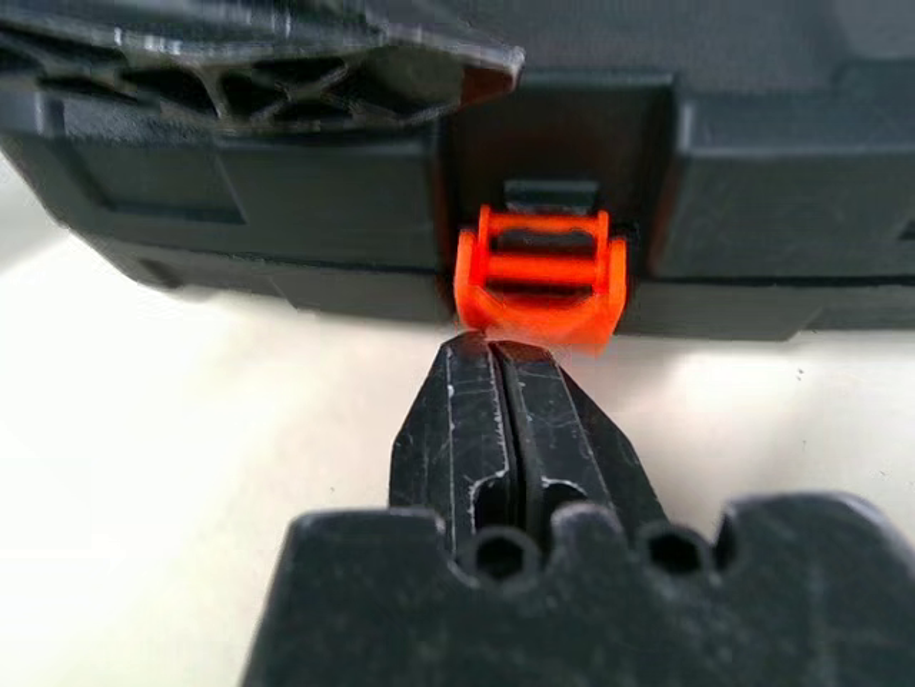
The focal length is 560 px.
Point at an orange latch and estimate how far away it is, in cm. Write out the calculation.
Location: (541, 278)
Opposite edges: (455, 274), (625, 282)
Apparent size = √((625 − 455)² + (282 − 274)²) = 170 px
Actual size ≈ 2.9 cm
Depth = focal length × actual size ÷ apparent size = 560 × 2.9 ÷ 170 = 9.6 cm
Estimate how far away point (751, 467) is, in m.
0.114
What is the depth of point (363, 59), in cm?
6.7
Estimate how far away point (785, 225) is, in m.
0.085
